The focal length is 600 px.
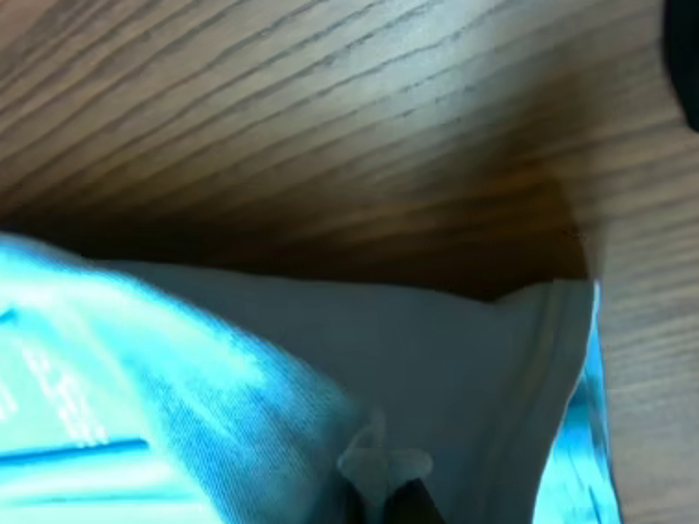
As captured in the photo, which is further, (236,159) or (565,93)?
(236,159)

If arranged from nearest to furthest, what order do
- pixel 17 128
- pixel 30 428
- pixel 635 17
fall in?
pixel 635 17 < pixel 17 128 < pixel 30 428

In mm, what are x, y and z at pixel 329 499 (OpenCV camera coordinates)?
(-3, 31, 77)

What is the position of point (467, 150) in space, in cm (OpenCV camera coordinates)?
(4.3, -4.0, 21.5)

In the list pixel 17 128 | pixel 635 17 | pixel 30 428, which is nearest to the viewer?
pixel 635 17

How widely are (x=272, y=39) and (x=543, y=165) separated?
106 millimetres

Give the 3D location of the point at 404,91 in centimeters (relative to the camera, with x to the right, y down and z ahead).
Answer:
(2.0, -6.0, 21.2)

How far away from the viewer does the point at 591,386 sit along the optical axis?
0.777 ft

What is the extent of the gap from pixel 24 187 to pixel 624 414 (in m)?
0.28

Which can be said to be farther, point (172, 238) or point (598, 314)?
point (172, 238)

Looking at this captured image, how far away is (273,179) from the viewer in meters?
0.24

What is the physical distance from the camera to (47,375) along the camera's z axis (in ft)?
1.00

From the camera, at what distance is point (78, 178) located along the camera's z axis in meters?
0.26

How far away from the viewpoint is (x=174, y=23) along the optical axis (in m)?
0.22

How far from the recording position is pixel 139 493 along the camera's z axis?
0.32 meters

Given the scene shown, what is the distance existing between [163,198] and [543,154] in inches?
6.01

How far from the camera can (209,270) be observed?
0.25 m

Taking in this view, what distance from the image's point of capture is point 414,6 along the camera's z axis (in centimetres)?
20.0

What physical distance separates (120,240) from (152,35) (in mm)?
89

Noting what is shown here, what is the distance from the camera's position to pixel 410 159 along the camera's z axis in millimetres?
221

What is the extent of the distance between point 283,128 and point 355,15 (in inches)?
1.91

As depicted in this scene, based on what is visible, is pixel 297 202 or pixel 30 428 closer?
pixel 297 202
